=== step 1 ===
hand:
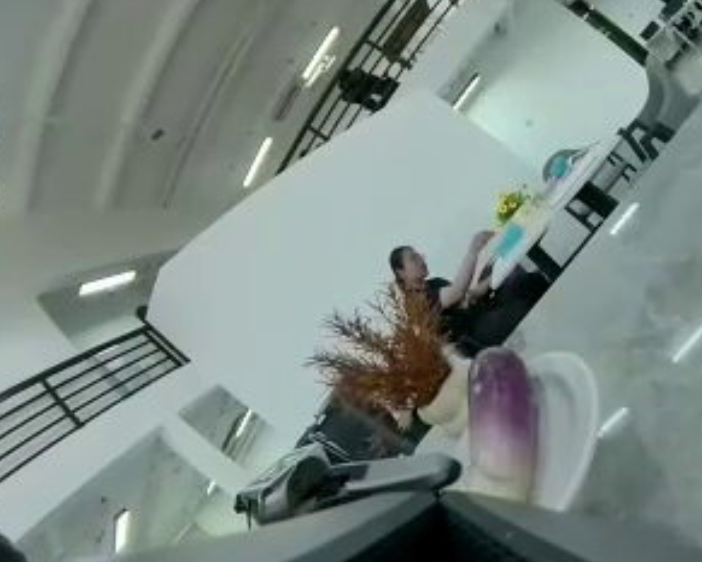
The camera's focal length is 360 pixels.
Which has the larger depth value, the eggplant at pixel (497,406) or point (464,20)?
Point (464,20)
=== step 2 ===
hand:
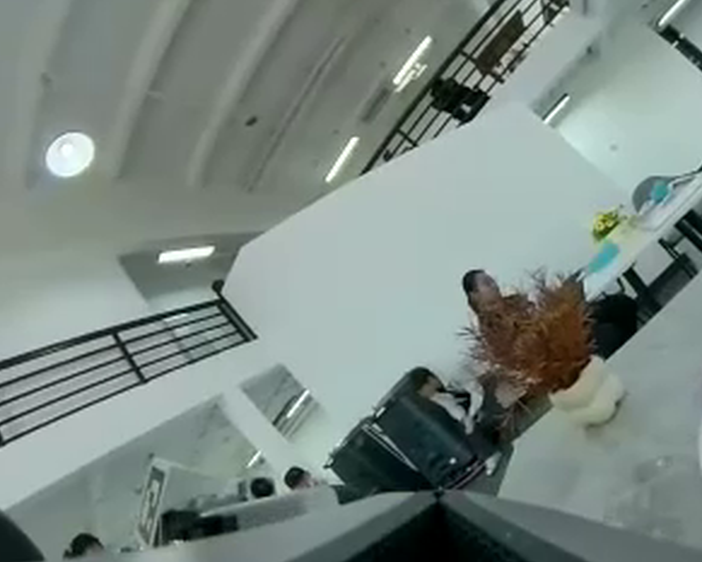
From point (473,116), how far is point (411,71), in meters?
About 3.30 metres
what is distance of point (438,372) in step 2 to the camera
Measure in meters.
About 3.54 metres
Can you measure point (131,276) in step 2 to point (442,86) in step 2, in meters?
About 5.90 metres
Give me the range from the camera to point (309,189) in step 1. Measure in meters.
About 3.47 metres
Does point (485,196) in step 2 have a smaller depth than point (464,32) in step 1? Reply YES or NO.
YES
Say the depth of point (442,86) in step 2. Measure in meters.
About 4.82 metres
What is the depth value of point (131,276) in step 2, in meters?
About 6.28 metres
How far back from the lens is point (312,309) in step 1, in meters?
About 3.73 metres
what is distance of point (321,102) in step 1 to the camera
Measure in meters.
About 4.97 metres
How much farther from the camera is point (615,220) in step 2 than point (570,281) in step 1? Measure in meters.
0.84 metres
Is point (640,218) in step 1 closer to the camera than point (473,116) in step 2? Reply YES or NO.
YES
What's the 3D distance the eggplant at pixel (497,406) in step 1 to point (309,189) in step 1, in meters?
About 3.44 metres
